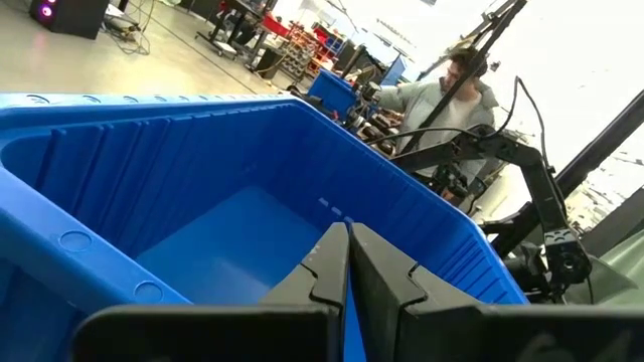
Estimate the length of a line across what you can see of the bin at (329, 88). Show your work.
Real span ≈ 20.4 cm
Edges: (324, 106), (341, 79)
Span in the image = √((341 − 324)² + (106 − 79)²) = 32 px
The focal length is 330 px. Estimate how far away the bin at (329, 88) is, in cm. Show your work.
Distance from the camera = focal length × real span / span in the image = 330 × 20.4 / 32 = 210.4 cm
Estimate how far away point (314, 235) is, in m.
0.66
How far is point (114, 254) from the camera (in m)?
0.12
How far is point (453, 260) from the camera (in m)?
0.58
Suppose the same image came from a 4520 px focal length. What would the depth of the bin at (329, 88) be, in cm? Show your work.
Distance from the camera = focal length × real span / span in the image = 4520 × 20.4 / 32 = 2881.5 cm
